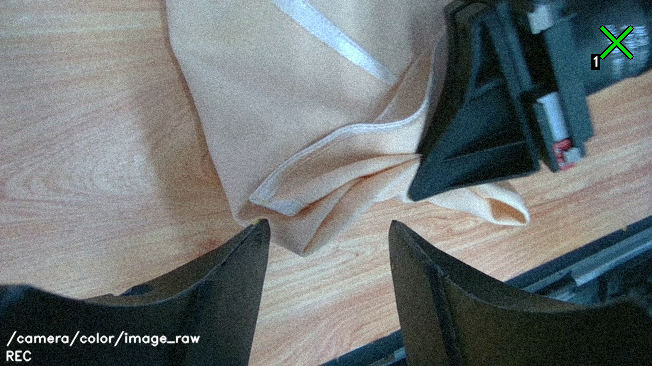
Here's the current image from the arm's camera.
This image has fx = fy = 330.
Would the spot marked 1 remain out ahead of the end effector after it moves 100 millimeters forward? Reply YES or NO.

NO

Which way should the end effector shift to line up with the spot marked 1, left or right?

right

